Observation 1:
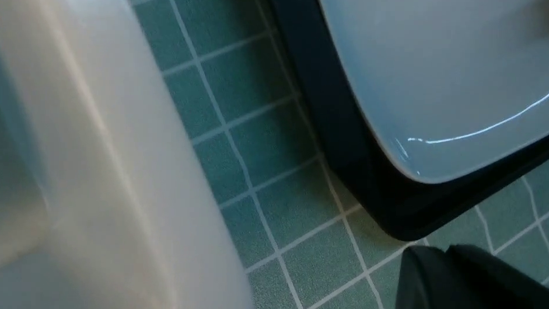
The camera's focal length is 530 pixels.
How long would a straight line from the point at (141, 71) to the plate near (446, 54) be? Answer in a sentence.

That's roughly 270mm.

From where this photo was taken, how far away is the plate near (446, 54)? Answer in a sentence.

Its depth is about 346mm.

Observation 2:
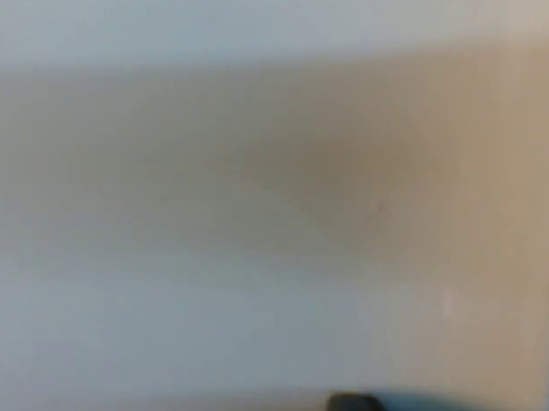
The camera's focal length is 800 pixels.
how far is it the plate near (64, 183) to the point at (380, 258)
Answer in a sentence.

It's about 49mm.

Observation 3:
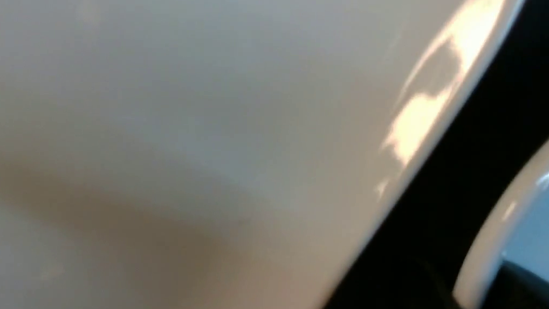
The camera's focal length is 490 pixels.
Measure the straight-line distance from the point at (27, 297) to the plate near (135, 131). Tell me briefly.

Close to 43mm.

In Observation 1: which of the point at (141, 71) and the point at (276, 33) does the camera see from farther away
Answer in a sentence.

The point at (276, 33) is deeper.

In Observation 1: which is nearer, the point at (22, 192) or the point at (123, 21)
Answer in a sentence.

The point at (123, 21) is nearer the lens.

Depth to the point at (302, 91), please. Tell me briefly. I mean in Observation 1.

About 278mm.

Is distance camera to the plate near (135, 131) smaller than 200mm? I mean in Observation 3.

yes

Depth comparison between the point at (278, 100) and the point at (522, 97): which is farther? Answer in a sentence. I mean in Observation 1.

The point at (522, 97) is the more distant one.

